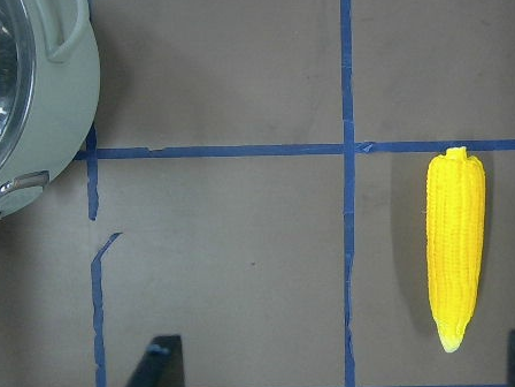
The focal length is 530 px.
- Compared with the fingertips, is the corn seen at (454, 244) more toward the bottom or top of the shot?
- Top.
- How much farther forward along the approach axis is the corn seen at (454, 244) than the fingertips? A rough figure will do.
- About 0.30 metres.
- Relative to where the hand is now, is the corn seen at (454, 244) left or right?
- Right.
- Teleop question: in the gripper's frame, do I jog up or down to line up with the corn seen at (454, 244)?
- Down.
